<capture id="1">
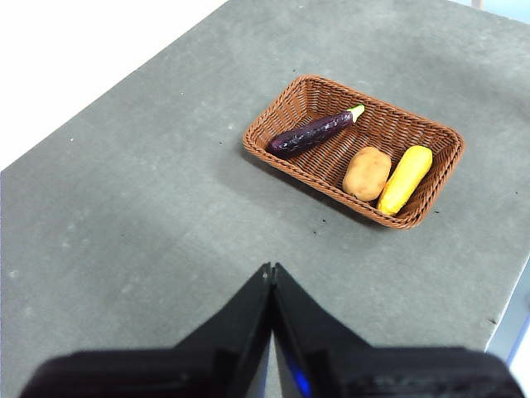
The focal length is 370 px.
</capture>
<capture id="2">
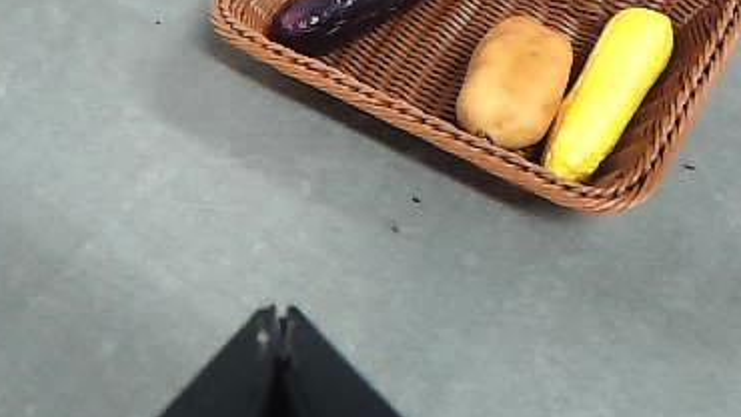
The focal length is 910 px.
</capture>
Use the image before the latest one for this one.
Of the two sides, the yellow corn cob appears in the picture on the right.
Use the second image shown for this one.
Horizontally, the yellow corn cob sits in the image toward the right.
